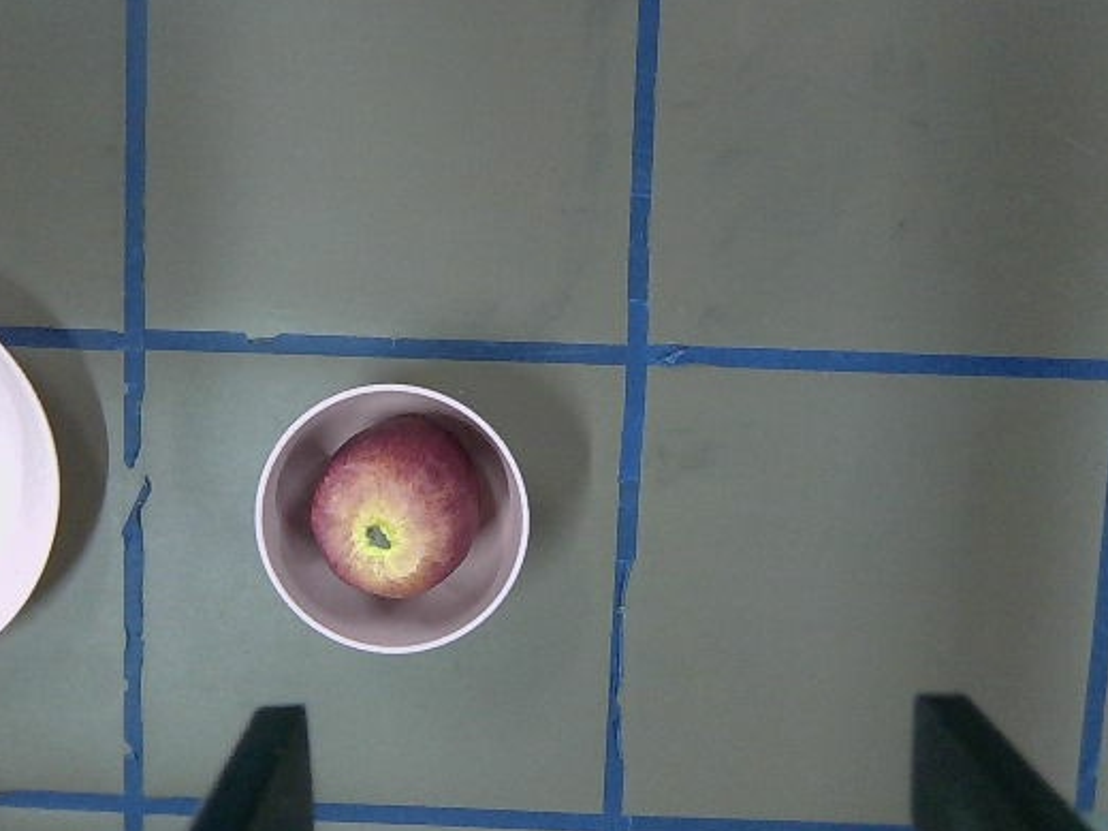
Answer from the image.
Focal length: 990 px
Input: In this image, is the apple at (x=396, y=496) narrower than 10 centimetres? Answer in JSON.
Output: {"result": true}
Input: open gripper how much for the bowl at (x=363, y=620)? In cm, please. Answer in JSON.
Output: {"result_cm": 12.0}
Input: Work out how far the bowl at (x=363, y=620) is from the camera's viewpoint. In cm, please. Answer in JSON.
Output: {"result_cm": 45.0}
